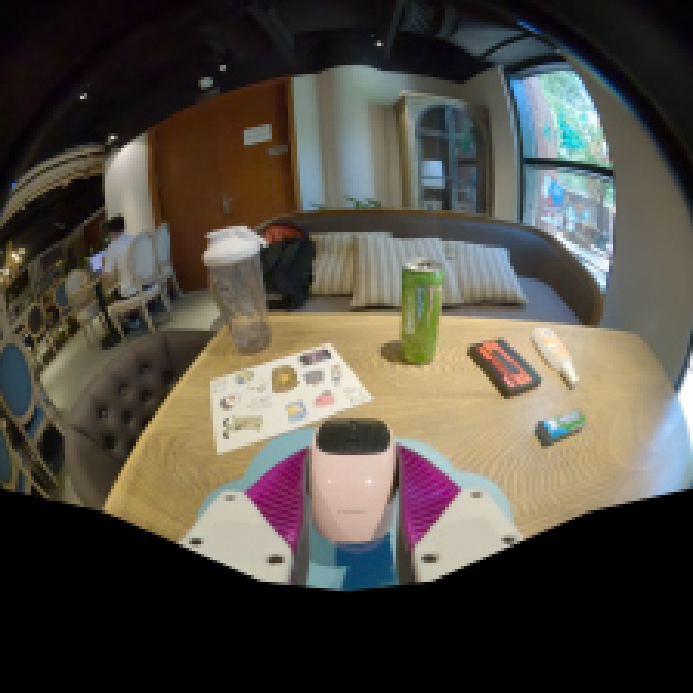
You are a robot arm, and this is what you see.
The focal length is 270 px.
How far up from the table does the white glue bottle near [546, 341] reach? Approx. 0.8 in
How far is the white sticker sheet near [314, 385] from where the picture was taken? Approx. 15.1 in
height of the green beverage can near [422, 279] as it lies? Approx. 5.8 in
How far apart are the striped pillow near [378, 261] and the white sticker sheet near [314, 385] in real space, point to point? Approx. 34.2 in
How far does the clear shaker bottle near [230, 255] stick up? Approx. 8.0 in
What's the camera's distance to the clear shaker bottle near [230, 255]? Approx. 13.9 in
